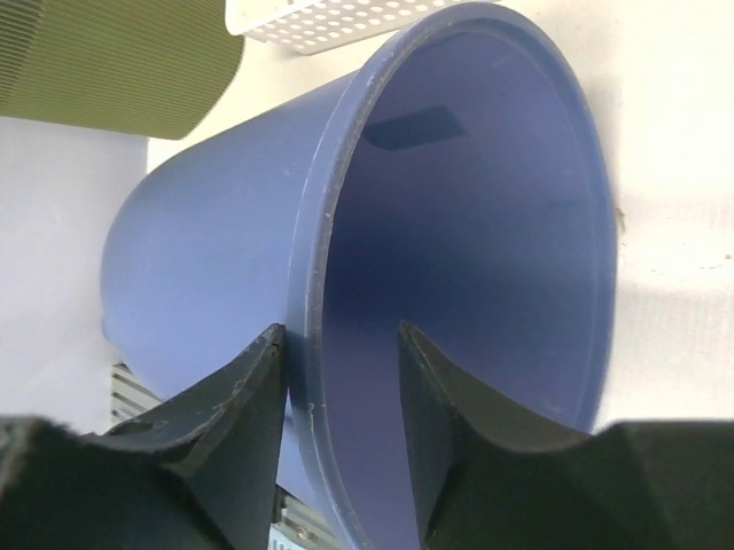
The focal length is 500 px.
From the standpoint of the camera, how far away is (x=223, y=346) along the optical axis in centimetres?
17.3

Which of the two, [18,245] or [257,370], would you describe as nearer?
[257,370]

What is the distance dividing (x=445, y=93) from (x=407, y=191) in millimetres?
68

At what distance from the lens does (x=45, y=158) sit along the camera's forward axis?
2.158 ft

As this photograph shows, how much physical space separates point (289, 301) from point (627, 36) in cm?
28.7

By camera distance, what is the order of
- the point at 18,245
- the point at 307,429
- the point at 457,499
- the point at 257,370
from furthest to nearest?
the point at 18,245 > the point at 307,429 > the point at 257,370 > the point at 457,499

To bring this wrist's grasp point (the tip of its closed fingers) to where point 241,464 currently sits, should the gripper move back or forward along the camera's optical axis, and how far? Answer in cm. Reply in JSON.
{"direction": "back", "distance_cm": 7.1}

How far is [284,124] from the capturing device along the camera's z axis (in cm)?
17.8

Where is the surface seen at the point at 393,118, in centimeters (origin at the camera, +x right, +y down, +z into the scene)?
(1.4, -8.2, 25.8)

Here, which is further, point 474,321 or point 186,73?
point 186,73

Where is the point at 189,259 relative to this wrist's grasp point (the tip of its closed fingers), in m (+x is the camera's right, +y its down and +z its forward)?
(-0.063, -0.022, 0.041)

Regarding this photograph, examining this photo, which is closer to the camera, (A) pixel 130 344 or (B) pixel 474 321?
(A) pixel 130 344

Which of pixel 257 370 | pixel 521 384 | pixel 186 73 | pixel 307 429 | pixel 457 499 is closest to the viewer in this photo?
pixel 457 499

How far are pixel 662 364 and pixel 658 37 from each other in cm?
19.0

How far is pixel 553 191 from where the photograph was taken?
0.894ft

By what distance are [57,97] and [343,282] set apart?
37.8 centimetres

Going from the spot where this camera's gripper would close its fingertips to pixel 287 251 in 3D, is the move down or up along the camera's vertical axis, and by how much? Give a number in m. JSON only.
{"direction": "up", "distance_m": 0.023}

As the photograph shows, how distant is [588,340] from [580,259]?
4.5 cm

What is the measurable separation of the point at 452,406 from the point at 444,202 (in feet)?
0.71

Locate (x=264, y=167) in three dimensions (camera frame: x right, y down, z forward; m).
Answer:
(-0.035, -0.037, 0.170)

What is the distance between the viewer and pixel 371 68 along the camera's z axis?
149 mm

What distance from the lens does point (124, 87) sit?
0.50 m

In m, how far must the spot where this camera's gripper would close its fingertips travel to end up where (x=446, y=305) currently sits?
0.16

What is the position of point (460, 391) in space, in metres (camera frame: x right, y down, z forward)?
(0.018, 0.022, 0.094)

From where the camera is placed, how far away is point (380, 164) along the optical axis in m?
0.29

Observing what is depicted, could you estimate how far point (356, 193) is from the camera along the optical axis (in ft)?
0.97

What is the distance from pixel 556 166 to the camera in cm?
26.6
